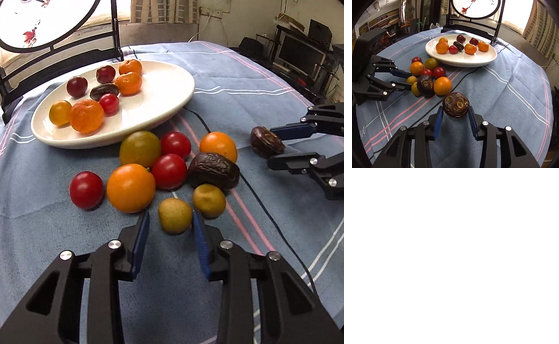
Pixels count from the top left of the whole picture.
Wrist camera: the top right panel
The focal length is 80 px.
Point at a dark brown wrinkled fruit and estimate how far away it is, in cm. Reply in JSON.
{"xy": [455, 105], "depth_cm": 11.3}
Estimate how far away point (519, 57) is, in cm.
34.1
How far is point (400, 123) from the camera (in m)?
0.115
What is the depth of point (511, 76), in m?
0.221
